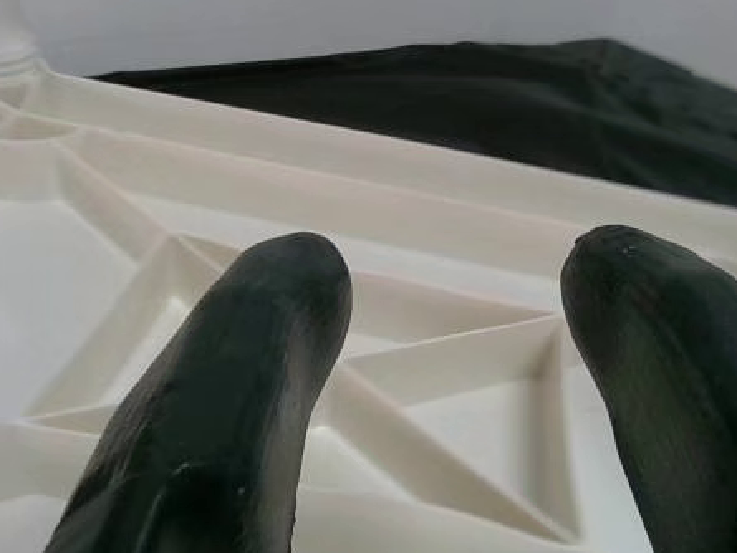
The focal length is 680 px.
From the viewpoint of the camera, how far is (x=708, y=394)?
0.063 meters

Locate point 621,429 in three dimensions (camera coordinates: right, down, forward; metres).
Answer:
(0.031, 0.019, 0.083)

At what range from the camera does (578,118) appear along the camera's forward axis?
20.04 inches

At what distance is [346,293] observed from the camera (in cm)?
10.0

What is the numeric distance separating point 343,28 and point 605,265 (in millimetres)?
478

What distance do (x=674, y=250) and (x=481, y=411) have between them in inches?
5.93

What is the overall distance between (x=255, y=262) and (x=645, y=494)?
0.053 m

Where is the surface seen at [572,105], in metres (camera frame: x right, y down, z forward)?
(0.164, -0.138, 0.527)

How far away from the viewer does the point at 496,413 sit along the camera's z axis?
0.228 metres

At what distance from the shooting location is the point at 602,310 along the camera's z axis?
0.088 m

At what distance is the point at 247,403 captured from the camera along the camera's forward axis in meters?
0.062

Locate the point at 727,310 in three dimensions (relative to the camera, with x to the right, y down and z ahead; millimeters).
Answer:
(38, 4, 69)

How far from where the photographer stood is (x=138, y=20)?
431mm

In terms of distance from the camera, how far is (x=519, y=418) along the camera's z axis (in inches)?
8.92

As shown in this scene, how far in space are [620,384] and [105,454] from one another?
0.191ft

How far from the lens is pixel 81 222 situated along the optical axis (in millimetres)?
279

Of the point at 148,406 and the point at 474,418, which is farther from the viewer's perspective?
the point at 474,418

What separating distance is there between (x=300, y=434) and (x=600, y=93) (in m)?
0.544
